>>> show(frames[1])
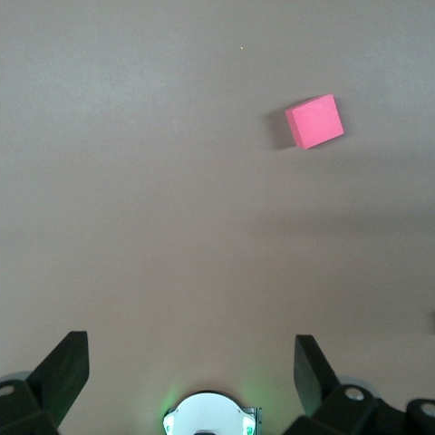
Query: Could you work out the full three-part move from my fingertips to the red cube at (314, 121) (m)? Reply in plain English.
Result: Travel 0.152 metres to the right, 0.174 metres up and 0.348 metres forward.
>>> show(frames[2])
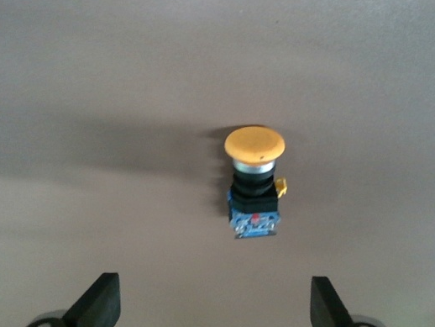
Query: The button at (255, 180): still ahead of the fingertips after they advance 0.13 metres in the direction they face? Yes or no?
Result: no
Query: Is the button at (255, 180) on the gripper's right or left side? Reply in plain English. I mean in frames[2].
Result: Looks like right.
